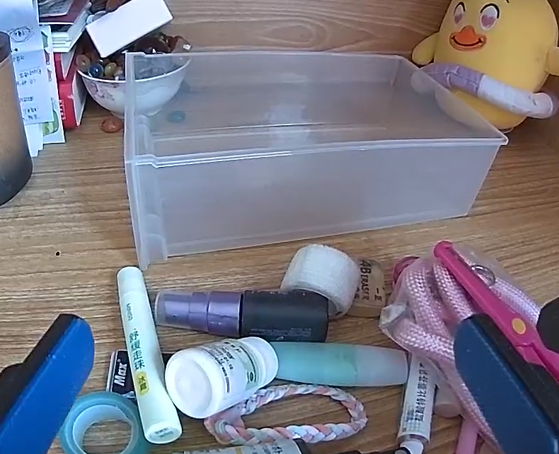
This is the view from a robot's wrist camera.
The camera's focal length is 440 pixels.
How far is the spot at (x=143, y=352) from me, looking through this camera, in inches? 7.2 in.
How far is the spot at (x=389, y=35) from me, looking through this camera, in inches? 18.9 in.
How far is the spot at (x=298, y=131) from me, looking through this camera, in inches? 15.4 in.
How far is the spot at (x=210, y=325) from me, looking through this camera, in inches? 8.4 in.
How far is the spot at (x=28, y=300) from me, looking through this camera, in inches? 8.7 in.
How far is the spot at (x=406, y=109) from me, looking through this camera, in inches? 15.4 in.
